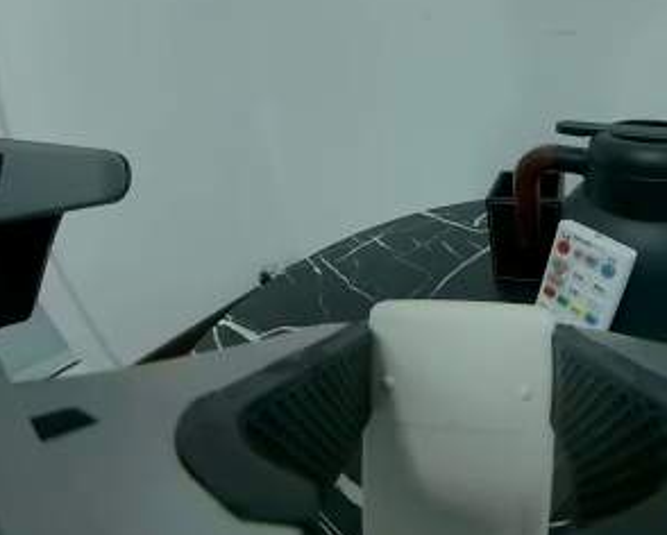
The dark thermos jug seen at (x=649, y=221) is at a depth of 0.153 metres.
The spot at (x=302, y=60) lies at roughly 0.967 metres from the camera.
The spot at (x=382, y=293) appears at a camera distance of 0.469 metres.
As for the spot at (x=339, y=134) and the spot at (x=550, y=447), the farther away is the spot at (x=339, y=134).
From the lens, the spot at (x=420, y=51) is about 0.613 metres away.
